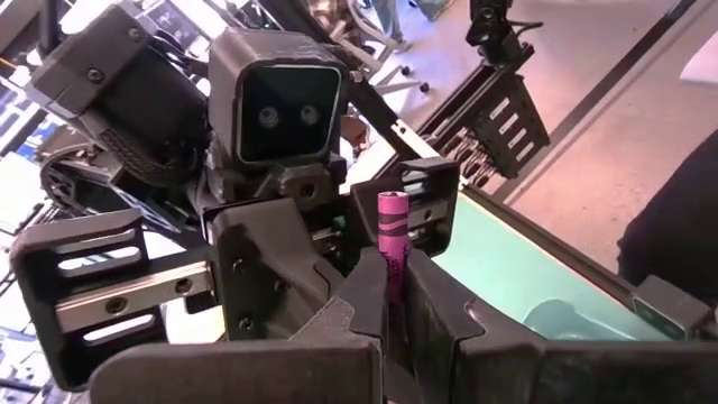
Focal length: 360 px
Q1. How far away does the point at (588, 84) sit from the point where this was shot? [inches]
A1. roughly 65.2 in

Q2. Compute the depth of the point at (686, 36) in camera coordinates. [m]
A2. roughly 1.470 m

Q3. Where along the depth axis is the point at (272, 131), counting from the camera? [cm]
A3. roughly 15.8 cm

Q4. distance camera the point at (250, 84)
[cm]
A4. roughly 14.2 cm

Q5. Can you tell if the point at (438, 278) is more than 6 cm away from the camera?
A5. yep

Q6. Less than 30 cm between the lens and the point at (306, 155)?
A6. yep

